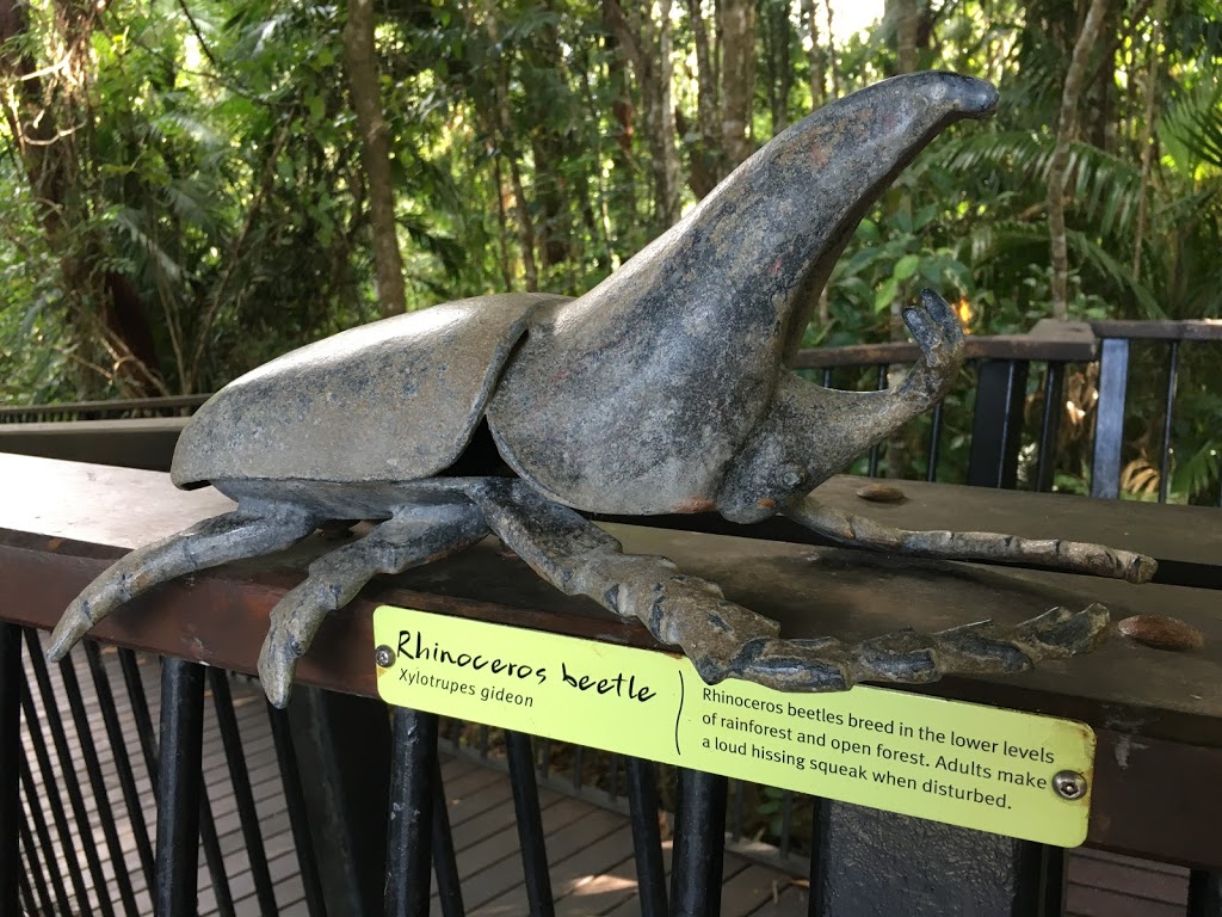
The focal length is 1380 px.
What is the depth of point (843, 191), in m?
0.583
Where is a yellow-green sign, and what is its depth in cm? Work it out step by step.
Location: (751, 724)
Edges: (378, 646), (1087, 793)
Apparent size = sqrt((1087 - 378)^2 + (793 - 646)^2) = 724 px
Actual size ≈ 30.0 cm
Depth = focal length * actual size / apparent size = 1380 * 30.0 / 724 = 57.2 cm
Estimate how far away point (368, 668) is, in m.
0.677
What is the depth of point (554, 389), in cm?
64.8
